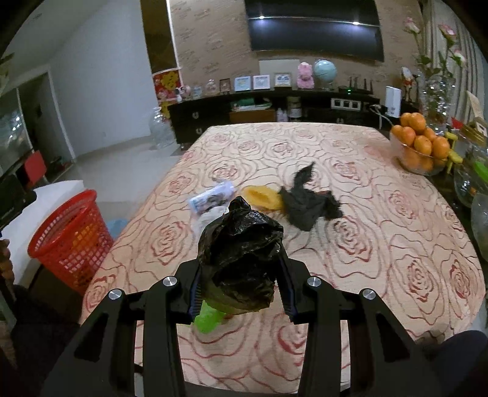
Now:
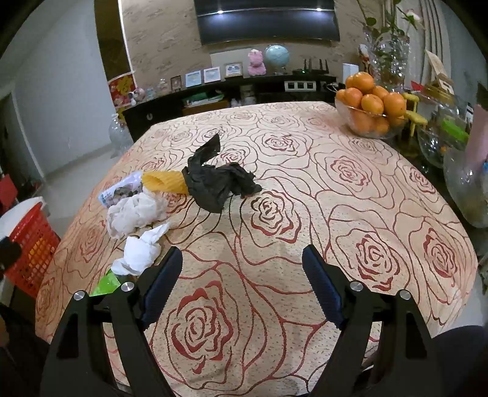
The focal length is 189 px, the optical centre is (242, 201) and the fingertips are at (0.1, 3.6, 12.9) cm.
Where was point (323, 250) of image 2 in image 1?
[386, 269]
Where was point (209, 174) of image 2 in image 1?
[309, 199]
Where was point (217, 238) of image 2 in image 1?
[310, 253]
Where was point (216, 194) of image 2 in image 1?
[313, 216]
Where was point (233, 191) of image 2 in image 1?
[321, 213]
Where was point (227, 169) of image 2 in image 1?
[326, 196]
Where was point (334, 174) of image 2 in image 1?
[391, 206]
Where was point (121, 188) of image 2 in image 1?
[214, 196]
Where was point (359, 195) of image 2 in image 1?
[410, 227]
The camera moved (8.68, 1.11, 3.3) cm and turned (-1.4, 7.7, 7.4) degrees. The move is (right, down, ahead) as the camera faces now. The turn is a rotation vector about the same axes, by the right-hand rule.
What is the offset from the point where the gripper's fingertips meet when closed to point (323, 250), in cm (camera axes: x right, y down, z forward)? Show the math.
Match in image 1: (386, 269)
Lens distortion: too large to triangulate
Estimated depth ≈ 16.2 cm
Right of the camera ≈ 7.6 cm
Down from the camera ≈ 4.7 cm
Offset = (right, down, depth) - fingertips = (7.6, 4.7, 16.2) - (0.1, 3.6, 12.9) = (7.5, 1.1, 3.3) cm
If I closed now, would that point be between the fingertips? no
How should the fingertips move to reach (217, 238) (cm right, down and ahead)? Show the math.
Match in image 1: (310, 253)
Lens distortion: too large to triangulate
Estimated depth ≈ 19.2 cm
Right of the camera = (x - centre x) * depth / focal length = (217 - 242) * 19.2 / 189 = -2.5 cm
Down from the camera = (y - centre y) * depth / focal length = (238 - 201) * 19.2 / 189 = 3.8 cm
Offset = (right, down, depth) - fingertips = (-2.5, 3.8, 19.2) - (0.1, 3.6, 12.9) = (-2.6, 0.2, 6.3) cm
If I closed now, would that point be between the fingertips? no
